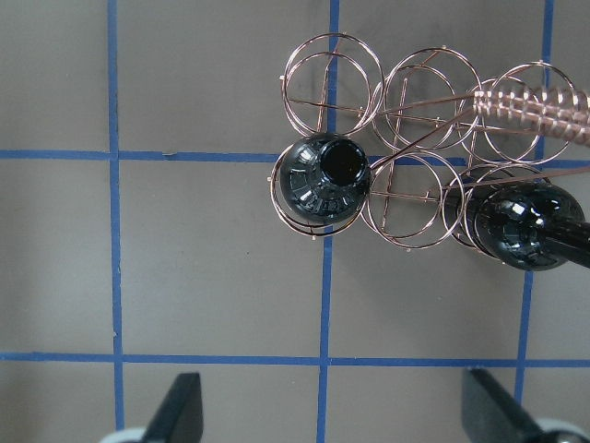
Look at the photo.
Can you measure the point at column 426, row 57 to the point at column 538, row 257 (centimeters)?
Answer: Roughly 26 cm.
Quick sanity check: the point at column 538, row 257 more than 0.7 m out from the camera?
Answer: no
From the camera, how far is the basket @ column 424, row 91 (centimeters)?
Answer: It's roughly 48 cm from the lens.
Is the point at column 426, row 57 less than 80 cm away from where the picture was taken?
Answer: yes
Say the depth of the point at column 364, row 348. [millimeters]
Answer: Around 509 mm.
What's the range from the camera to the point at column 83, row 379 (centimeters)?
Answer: About 51 cm from the camera.
